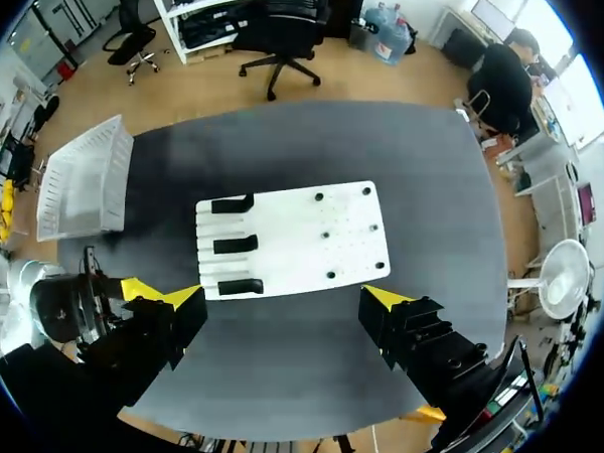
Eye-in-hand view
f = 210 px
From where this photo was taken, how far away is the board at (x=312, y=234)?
I'd say 0.322 m.
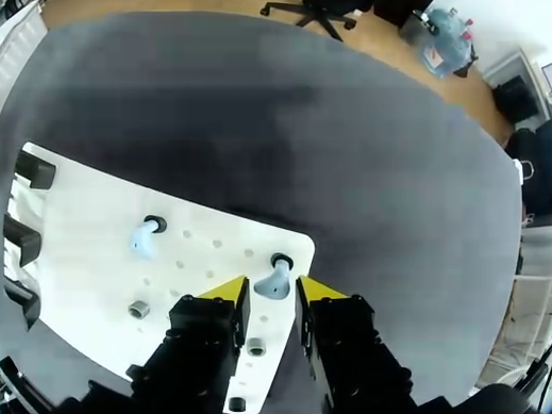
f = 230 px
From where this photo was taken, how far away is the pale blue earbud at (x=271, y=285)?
I'd say 0.100 m.
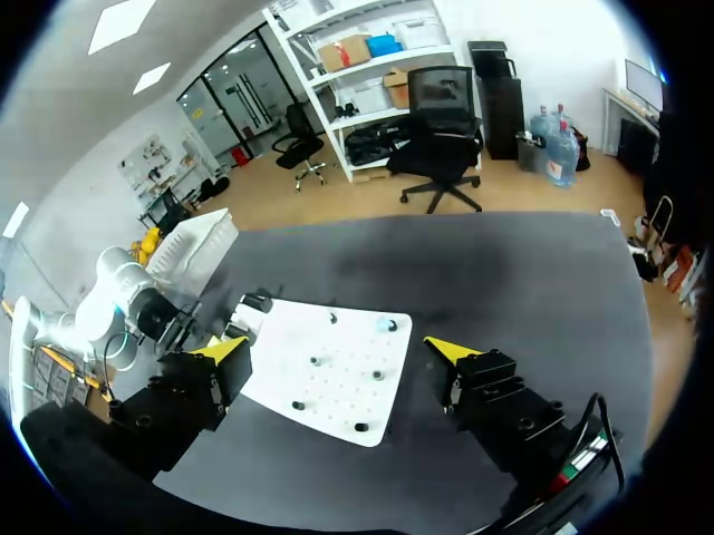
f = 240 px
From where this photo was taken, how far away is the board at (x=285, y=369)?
I'd say 0.277 m.
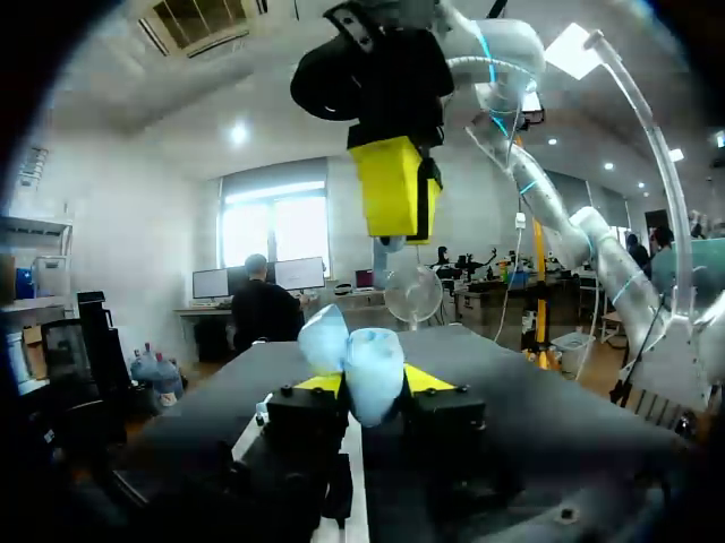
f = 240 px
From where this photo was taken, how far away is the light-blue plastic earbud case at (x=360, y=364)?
I'd say 0.094 m.
